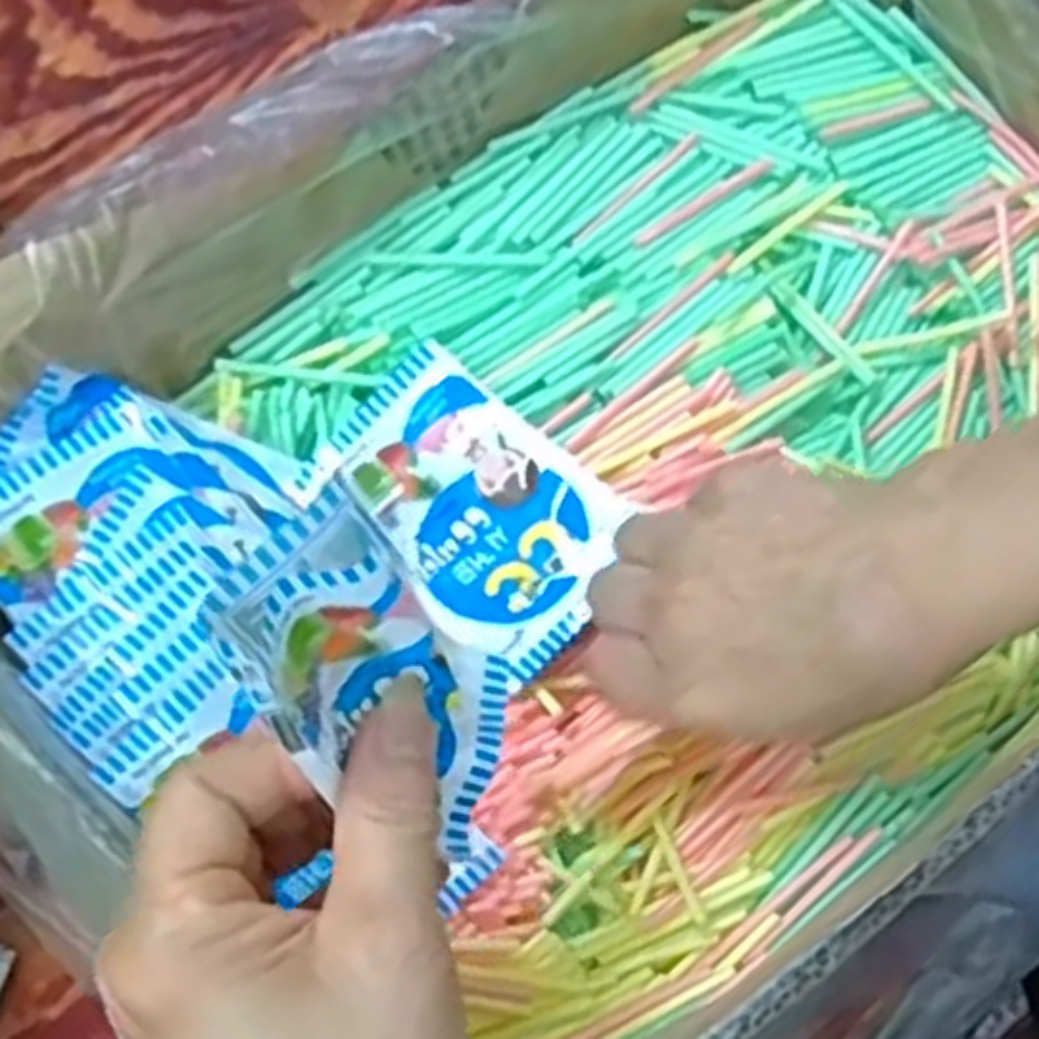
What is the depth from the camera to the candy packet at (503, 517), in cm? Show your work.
Edge pixels: (348, 420), (586, 622)
Real size across the line of sight ≈ 10.3 cm
Size in the image = sqrt((586 - 348)^2 + (622 - 420)^2) = 312 px
Focal length ≈ 1350 px
Distance = focal length * real size / size in the image = 1350 * 10.3 / 312 = 44.6 cm
